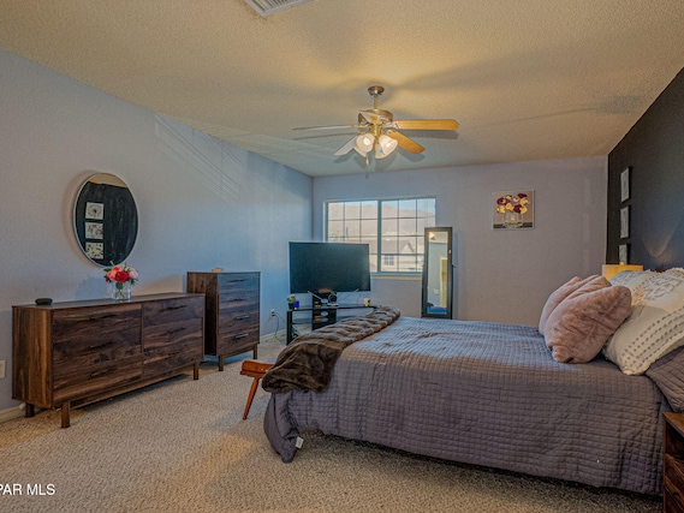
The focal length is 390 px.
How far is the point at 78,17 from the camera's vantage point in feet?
7.25

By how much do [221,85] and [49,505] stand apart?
2.73m

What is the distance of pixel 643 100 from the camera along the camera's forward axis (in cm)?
303

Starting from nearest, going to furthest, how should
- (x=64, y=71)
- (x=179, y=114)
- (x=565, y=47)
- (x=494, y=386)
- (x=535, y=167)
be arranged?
(x=494, y=386) < (x=565, y=47) < (x=64, y=71) < (x=179, y=114) < (x=535, y=167)

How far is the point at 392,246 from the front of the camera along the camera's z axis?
5843mm

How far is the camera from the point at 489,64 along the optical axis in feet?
8.37

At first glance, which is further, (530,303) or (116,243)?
(530,303)

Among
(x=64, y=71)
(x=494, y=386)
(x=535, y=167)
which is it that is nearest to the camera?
(x=494, y=386)

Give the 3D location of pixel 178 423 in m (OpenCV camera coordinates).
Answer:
(-1.08, 1.11, 2.61)

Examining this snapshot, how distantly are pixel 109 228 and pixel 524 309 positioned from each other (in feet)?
15.5

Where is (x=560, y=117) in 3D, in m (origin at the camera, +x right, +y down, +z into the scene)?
(1.99, -1.27, 3.44)

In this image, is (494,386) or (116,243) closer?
(494,386)

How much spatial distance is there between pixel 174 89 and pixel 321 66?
1255 mm

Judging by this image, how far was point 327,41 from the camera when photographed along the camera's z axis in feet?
7.68

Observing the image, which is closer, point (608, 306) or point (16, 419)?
point (608, 306)

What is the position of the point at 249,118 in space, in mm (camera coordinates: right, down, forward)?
(-863, -1298, 3665)

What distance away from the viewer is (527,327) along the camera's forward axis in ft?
9.63

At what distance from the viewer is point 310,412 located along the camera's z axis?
213 cm

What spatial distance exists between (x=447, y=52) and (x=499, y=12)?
426 mm

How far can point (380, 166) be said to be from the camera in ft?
17.8

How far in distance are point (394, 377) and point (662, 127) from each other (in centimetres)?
286

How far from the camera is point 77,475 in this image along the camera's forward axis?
201 centimetres

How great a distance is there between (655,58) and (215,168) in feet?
12.9
